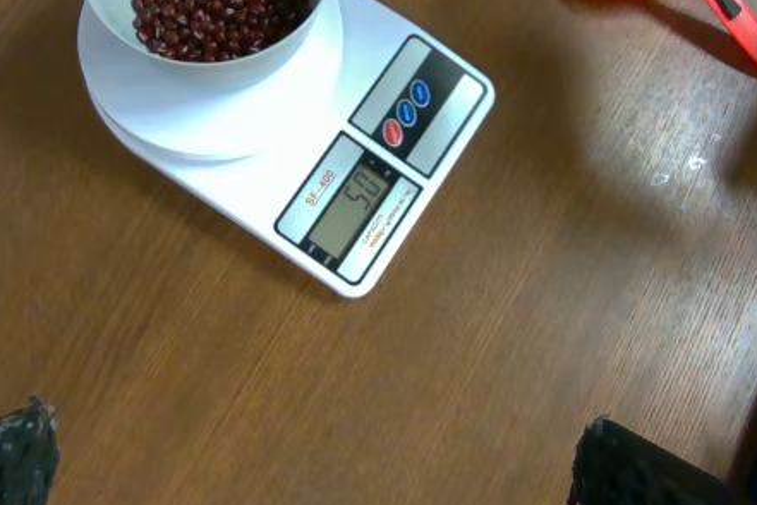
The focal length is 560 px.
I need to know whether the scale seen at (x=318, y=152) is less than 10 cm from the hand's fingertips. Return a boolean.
false

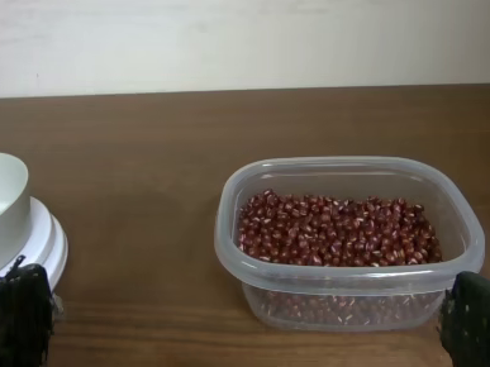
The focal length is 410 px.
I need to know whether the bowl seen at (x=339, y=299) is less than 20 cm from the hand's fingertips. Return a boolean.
true

